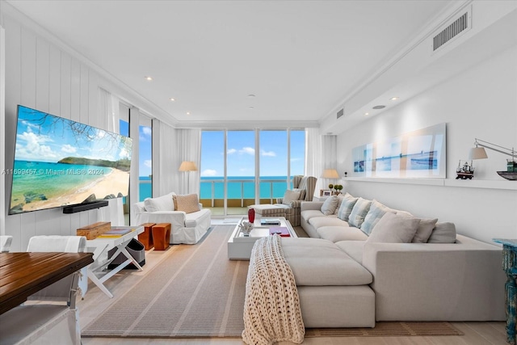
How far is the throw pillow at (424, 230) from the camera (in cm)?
241.6
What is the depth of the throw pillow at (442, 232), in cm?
236.5
